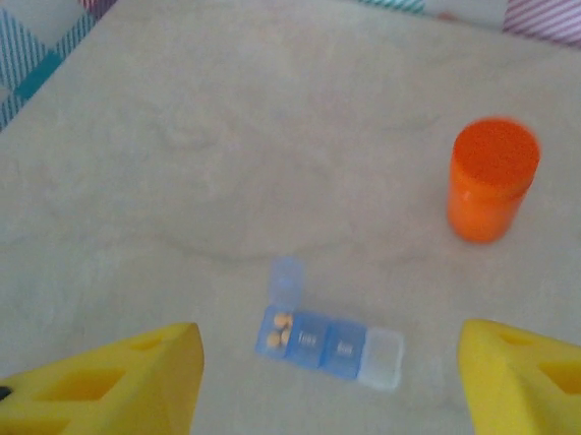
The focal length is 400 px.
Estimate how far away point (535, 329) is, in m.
0.294
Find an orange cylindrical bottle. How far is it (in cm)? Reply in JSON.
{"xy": [491, 179], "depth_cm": 23.7}
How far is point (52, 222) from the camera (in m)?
0.457
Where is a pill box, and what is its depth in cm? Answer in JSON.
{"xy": [331, 337], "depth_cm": 30.6}
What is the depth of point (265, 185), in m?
0.405
